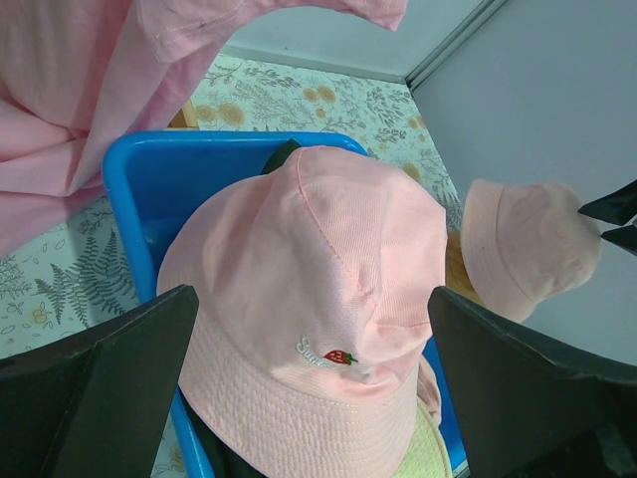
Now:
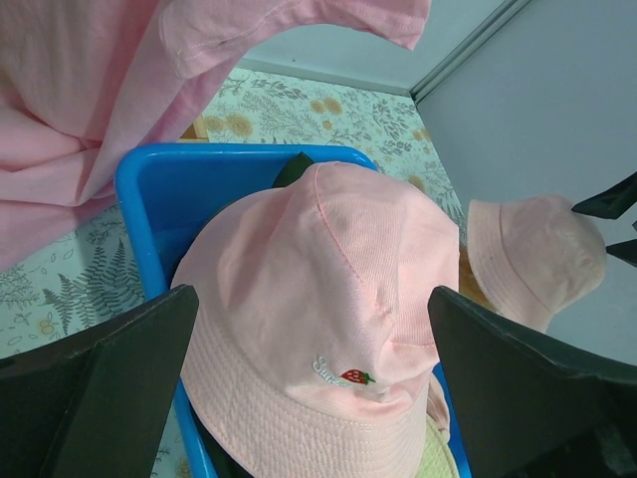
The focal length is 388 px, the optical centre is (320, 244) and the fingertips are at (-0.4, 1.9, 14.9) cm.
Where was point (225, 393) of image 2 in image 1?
[212, 377]
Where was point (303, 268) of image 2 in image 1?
[285, 250]
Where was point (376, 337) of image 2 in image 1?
[358, 318]
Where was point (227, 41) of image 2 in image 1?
[206, 24]
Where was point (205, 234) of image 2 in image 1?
[192, 221]
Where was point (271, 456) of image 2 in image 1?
[258, 437]
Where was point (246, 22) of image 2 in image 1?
[225, 4]
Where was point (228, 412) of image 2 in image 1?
[216, 395]
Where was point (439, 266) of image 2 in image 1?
[425, 249]
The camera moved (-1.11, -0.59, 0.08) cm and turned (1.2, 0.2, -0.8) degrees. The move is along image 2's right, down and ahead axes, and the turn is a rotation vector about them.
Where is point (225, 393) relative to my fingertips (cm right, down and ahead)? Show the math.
Same point in image 1: (212, 377)
Lens distortion: small
Corrected for the turn = (212, 377) rotated by (-1.2, -0.2, 0.8) degrees = (208, 385)
Disparity in x = 208 - 225 = -17 px
Pixels from centre = 208 - 320 = -112 px
Depth = (focal length * move right - pixels from centre * move ahead) / disparity = (388 * (-1.11) - (-112) * 0.08) / (-17) = (-430.68 - (-8.96)) / (-17) = -421.72 / (-17) = 24.8 cm
Right of the camera = (x - centre x) * depth / focal length = (225 - 320) * 24.8 / 388 = -6.1 cm
Down from the camera = (y - centre y) * depth / focal length = (393 - 244) * 24.8 / 388 = 9.5 cm
Offset = (right, down, depth) - fingertips = (-6.1, 9.5, 24.8) - (-0.4, 1.9, 14.9) = (-5.7, 7.6, 9.9) cm
Would closing now pinch that exact spot? no
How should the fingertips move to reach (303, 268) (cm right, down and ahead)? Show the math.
Same point in image 1: (285, 250)
Lens distortion: small
Corrected for the turn = (285, 250) rotated by (-1.2, -0.2, 0.8) degrees = (283, 258)
Disparity in x = 283 - 303 = -20 px
Pixels from centre = 283 - 320 = -37 px
Depth = (focal length * move right - pixels from centre * move ahead) / disparity = (388 * (-1.11) - (-37) * 0.08) / (-20) = (-430.68 - (-2.96)) / (-20) = -427.72 / (-20) = 21.4 cm
Right of the camera = (x - centre x) * depth / focal length = (303 - 320) * 21.4 / 388 = -0.9 cm
Down from the camera = (y - centre y) * depth / focal length = (268 - 244) * 21.4 / 388 = 1.3 cm
Offset = (right, down, depth) - fingertips = (-0.9, 1.3, 21.4) - (-0.4, 1.9, 14.9) = (-0.5, -0.6, 6.5) cm
Would closing now pinch that exact spot? no
